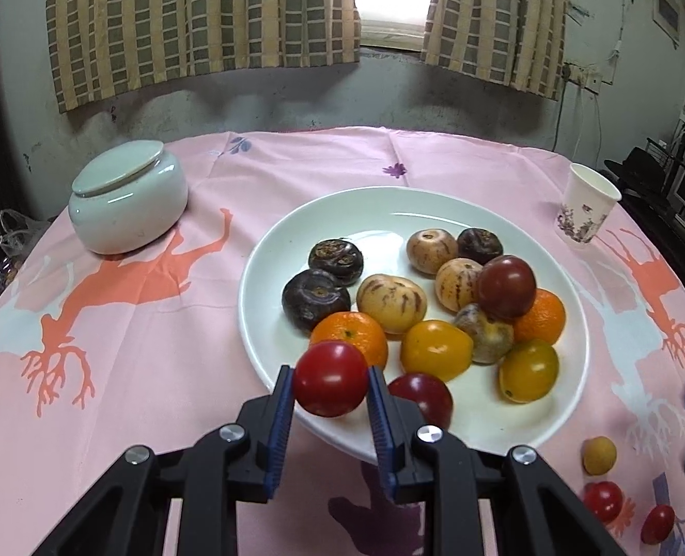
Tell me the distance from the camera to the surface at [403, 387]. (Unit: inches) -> 5.5 in.
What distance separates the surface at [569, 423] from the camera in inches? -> 6.4 in.
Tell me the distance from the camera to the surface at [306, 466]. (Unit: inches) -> 5.8 in.
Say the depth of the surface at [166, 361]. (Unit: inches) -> 7.3 in.
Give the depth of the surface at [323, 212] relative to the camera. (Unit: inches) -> 10.8 in.
